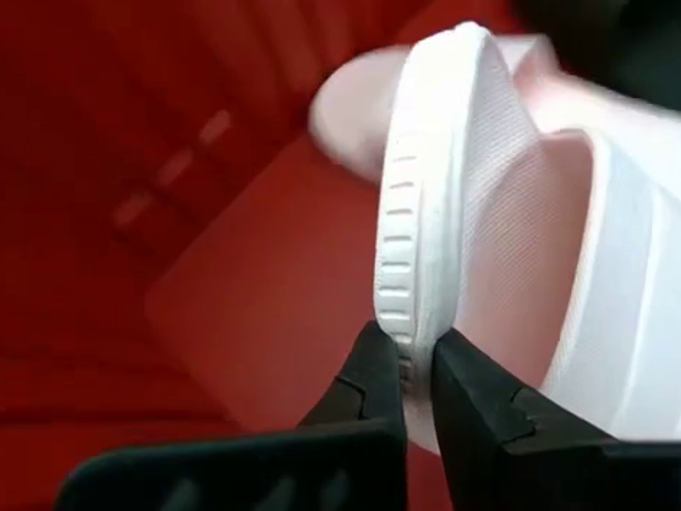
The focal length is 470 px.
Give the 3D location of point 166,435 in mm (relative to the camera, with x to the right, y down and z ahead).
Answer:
(-69, 72, 193)

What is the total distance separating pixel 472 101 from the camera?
0.096 metres

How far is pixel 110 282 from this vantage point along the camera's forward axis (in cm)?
27.1

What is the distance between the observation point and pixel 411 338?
0.305 feet

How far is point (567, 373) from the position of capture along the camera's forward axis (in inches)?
4.05

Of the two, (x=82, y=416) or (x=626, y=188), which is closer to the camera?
(x=626, y=188)

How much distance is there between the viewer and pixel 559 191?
0.129m

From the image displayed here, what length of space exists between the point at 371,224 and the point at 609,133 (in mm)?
141

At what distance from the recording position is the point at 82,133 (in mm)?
211

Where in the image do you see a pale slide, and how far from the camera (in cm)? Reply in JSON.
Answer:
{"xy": [492, 211], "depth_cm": 12.0}

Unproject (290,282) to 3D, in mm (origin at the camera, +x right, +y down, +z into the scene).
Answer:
(-30, 16, 288)

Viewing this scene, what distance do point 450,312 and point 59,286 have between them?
0.665 feet

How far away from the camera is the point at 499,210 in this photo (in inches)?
4.78

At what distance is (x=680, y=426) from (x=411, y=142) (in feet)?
0.365

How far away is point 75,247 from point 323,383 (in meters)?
0.146

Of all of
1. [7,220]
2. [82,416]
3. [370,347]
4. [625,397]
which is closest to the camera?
[370,347]

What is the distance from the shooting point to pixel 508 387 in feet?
0.234

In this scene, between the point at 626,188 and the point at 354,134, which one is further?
the point at 354,134
